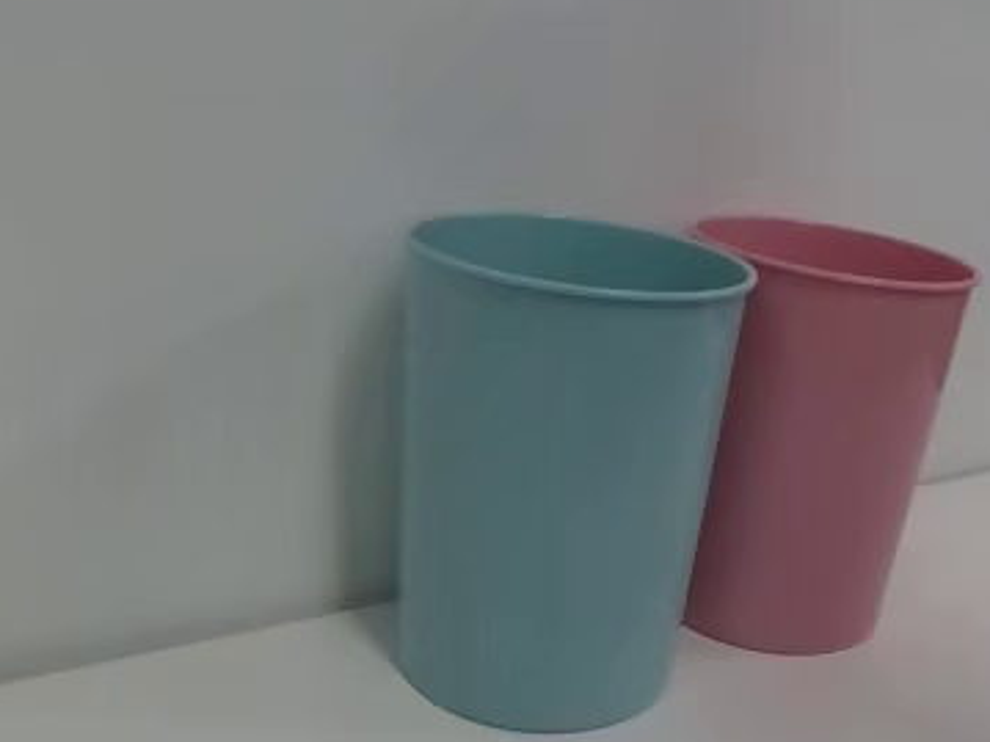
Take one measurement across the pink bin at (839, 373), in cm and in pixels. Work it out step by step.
True size ≈ 26.1 cm
Edge pixels: (828, 650), (837, 228)
Size in pixels = √((837 - 828)² + (650 - 228)²) = 422 px
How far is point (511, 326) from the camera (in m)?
0.444
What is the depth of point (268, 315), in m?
0.517
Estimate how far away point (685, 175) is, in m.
0.623
